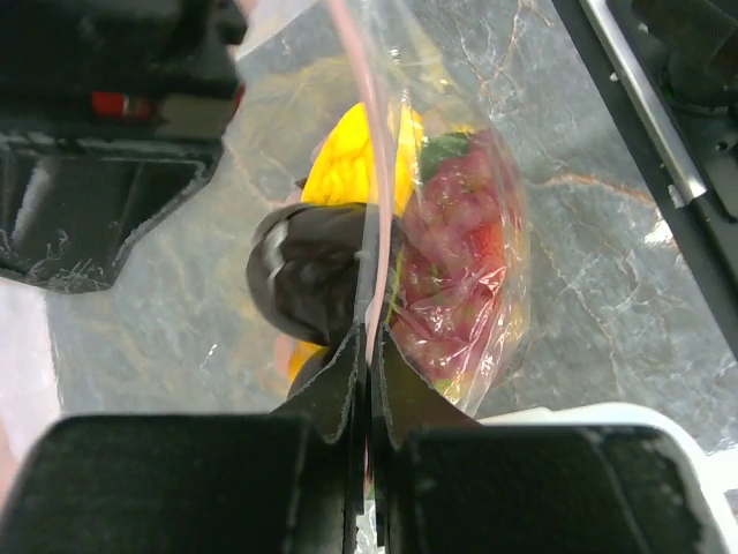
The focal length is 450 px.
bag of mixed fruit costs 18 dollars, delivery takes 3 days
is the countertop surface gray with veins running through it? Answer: yes, it is
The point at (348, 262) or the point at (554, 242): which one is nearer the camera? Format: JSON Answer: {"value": "point at (348, 262)"}
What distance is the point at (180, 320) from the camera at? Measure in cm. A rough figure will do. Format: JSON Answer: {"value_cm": 50}
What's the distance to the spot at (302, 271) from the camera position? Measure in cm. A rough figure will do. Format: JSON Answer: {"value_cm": 16}
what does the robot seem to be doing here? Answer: handling a clear plastic bag of produce
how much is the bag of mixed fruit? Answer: 18 dollars
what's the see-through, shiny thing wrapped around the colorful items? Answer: it's a clear plastic bag.
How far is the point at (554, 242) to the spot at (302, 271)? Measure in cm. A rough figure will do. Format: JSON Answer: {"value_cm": 25}
